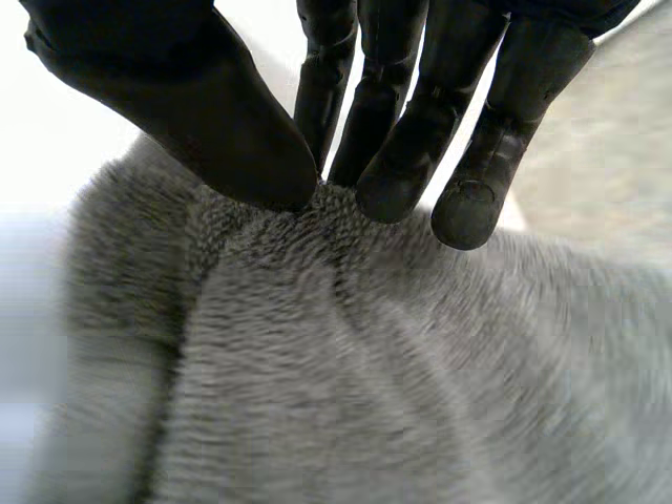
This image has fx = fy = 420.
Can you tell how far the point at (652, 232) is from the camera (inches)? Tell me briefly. From the lens, the point at (652, 232) is about 22.1 inches away.
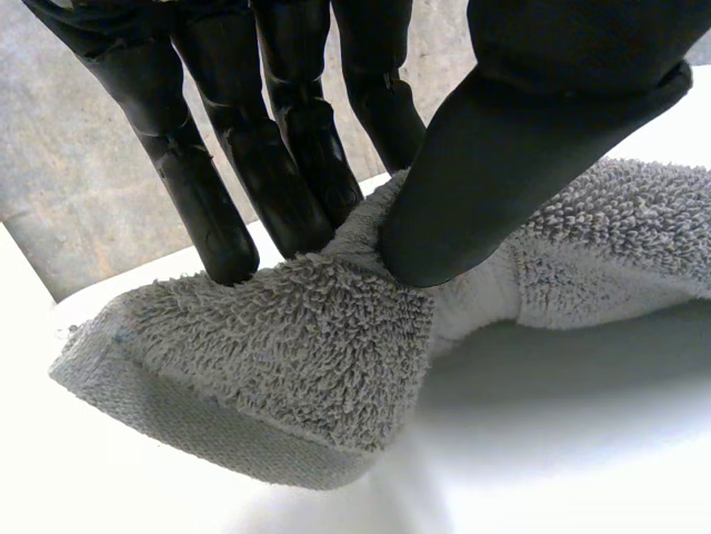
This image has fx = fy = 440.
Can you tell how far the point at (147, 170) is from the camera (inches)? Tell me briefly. From the lens, the point at (147, 170) is about 26.3 inches away.
